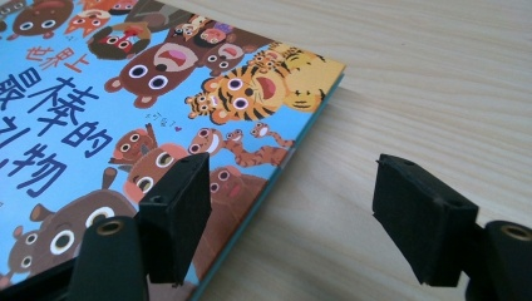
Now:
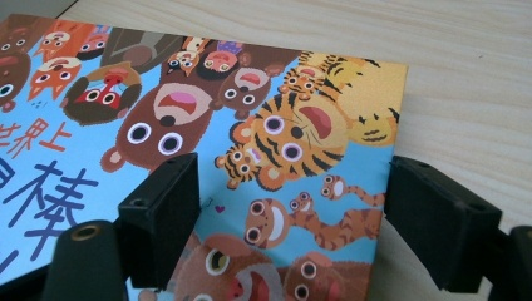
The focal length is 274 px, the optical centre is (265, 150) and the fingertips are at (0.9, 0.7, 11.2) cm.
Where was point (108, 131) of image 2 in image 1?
[116, 65]
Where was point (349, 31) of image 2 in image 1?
[311, 24]
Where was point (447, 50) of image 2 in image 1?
[381, 39]
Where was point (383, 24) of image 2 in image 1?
[336, 20]
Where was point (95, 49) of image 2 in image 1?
[124, 9]
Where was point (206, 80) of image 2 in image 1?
[198, 46]
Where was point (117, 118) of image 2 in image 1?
[125, 59]
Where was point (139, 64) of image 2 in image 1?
[153, 26]
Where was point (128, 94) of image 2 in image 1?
[138, 44]
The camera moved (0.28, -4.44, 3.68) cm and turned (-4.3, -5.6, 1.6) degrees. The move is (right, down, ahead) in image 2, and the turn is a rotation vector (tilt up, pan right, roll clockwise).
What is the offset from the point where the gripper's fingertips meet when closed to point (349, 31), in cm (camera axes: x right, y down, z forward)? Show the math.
In image 1: (311, 24)
Lens distortion: small
Without the rotation = (311, 24) rotated by (4.3, 5.6, -1.6) degrees = (337, -7)
Disparity in y = -7 - 31 = -38 px
Pixels from centre = -7 - 150 = -157 px
Depth = (focal length * move down - pixels from centre * move ahead) / disparity = (274 * (-4.44) - (-157) * 3.68) / (-38) = (-1216.56 - (-577.76)) / (-38) = -638.8 / (-38) = 16.8 cm
Right of the camera = (x - centre x) * depth / focal length = (349 - 265) * 16.8 / 274 = 5.2 cm
Down from the camera = (y - centre y) * depth / focal length = (31 - 150) * 16.8 / 274 = -7.3 cm
From the fingertips = (right, down, depth) - fingertips = (5.2, -7.3, 16.8) - (0.9, 0.7, 11.2) = (4.3, -8.0, 5.6) cm
Between the fingers? no
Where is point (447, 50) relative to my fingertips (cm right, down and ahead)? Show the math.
In image 1: (381, 39)
Lens distortion: small
Without the rotation = (381, 39) rotated by (4.3, 5.6, -1.6) degrees = (415, 4)
Disparity in y = 4 - 50 = -46 px
Pixels from centre = 4 - 150 = -146 px
Depth = (focal length * move down - pixels from centre * move ahead) / disparity = (274 * (-4.44) - (-146) * 3.68) / (-46) = (-1216.56 - (-537.28)) / (-46) = -679.28 / (-46) = 14.8 cm
Right of the camera = (x - centre x) * depth / focal length = (447 - 265) * 14.8 / 274 = 9.8 cm
Down from the camera = (y - centre y) * depth / focal length = (50 - 150) * 14.8 / 274 = -5.4 cm
From the fingertips = (right, down, depth) - fingertips = (9.8, -5.4, 14.8) - (0.9, 0.7, 11.2) = (8.9, -6.1, 3.6) cm
Between the fingers? no
